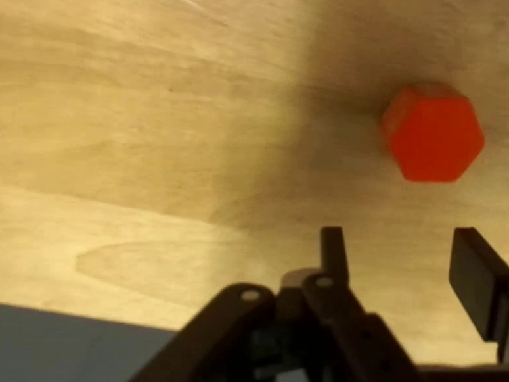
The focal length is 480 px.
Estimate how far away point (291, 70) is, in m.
0.203
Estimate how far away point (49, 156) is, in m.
0.218
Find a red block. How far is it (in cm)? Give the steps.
Position in the image: (439, 140)
Opposite edges: (412, 85), (451, 182)
Apparent size = sqrt((451 - 412)^2 + (182 - 85)^2) = 105 px
Real size: about 4.2 cm
Depth = focal length * real size / apparent size = 480 * 4.2 / 105 = 19.2 cm
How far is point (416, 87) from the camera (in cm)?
19.3
